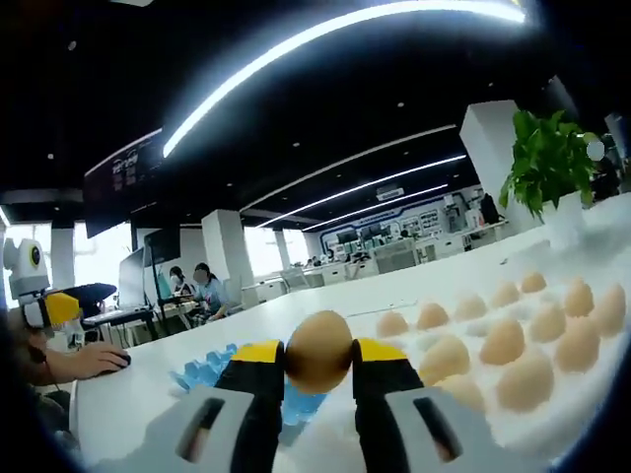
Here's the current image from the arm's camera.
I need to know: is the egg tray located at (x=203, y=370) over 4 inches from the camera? yep
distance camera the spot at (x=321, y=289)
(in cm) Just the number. 102.1
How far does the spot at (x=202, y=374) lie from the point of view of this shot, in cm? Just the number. 20.9
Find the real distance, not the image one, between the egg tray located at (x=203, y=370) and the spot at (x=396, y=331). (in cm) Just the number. 26.2
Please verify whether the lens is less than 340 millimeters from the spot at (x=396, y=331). yep
